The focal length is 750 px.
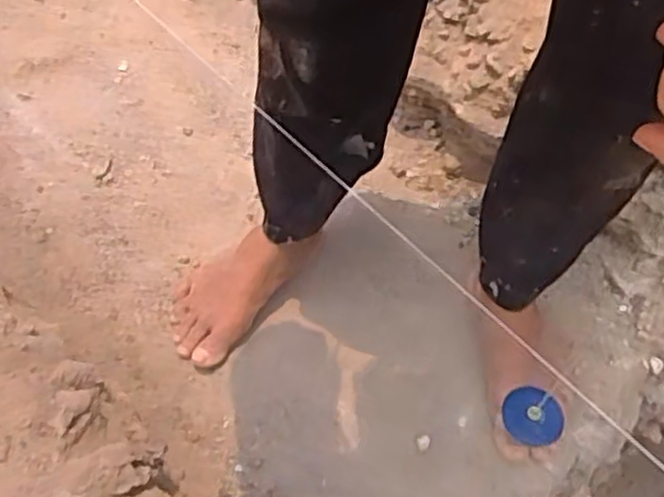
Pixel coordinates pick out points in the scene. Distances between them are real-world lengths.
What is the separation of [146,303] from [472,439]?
1.198ft

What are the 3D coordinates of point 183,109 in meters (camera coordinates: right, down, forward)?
(-0.195, -0.182, 0.966)

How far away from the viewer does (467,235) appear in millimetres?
893

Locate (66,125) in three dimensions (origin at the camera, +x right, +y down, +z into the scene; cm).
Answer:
(-33.4, -15.5, 92.2)

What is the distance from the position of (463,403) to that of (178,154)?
45.0 centimetres

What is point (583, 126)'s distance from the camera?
54.0 centimetres

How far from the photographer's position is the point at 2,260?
78.8 centimetres

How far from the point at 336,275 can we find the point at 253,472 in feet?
0.789

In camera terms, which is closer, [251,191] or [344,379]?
[344,379]

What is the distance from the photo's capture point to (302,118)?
63.7 centimetres

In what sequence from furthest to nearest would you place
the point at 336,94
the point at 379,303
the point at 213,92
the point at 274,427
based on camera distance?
the point at 213,92, the point at 379,303, the point at 274,427, the point at 336,94

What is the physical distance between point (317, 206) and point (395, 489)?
0.924ft

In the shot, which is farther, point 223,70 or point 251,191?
point 223,70

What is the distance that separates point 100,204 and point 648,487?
93.7 centimetres

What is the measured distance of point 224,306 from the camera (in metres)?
0.770

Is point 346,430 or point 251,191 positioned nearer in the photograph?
point 346,430

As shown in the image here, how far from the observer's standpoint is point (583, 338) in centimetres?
84.4

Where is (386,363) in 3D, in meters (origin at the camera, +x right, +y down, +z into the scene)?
(0.056, 0.120, 0.802)

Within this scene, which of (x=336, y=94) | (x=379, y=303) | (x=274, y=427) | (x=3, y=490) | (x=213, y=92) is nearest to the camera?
(x=3, y=490)

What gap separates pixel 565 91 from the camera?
554 millimetres

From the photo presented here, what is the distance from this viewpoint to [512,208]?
69.0cm

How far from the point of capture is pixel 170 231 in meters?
0.862

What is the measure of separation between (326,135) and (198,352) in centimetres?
26.1
